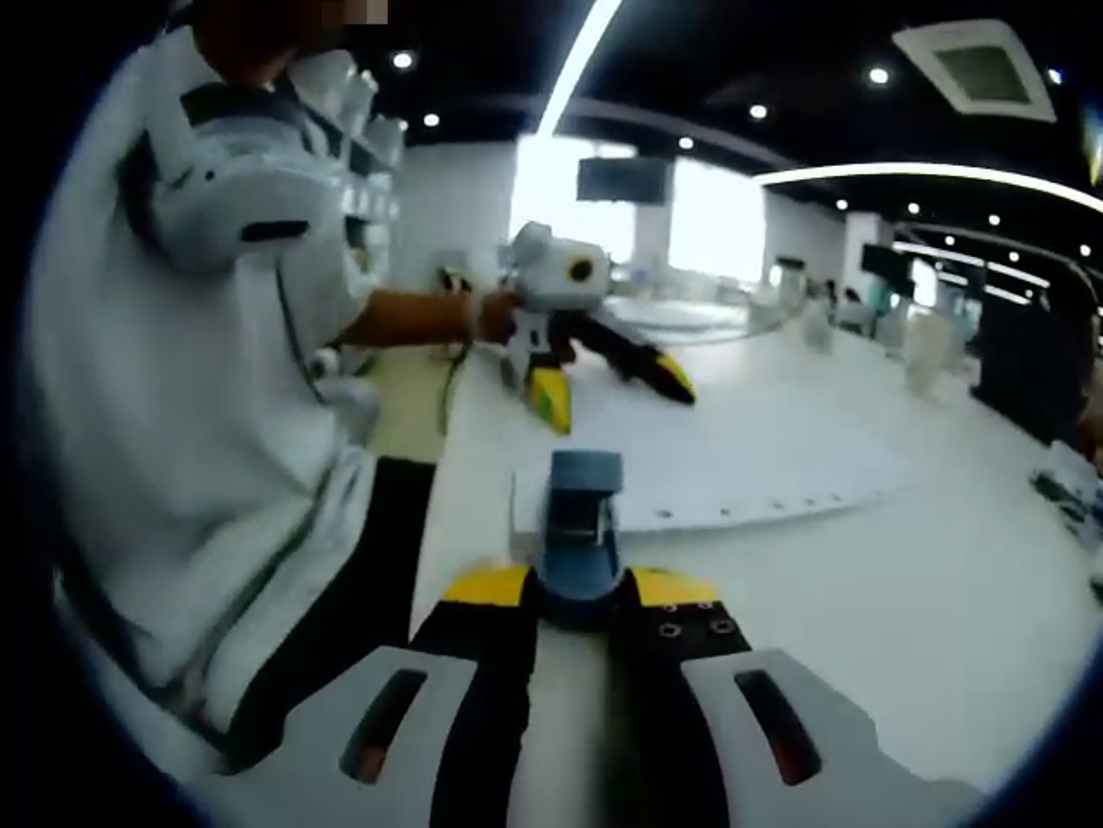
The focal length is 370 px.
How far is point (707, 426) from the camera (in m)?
0.251
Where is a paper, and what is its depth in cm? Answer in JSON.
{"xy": [767, 452], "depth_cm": 21.8}
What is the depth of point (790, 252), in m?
4.704
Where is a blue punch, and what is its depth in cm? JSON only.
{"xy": [579, 573], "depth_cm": 10.3}
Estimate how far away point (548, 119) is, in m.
3.364
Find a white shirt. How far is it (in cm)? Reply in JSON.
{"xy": [269, 501], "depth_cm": 20.8}
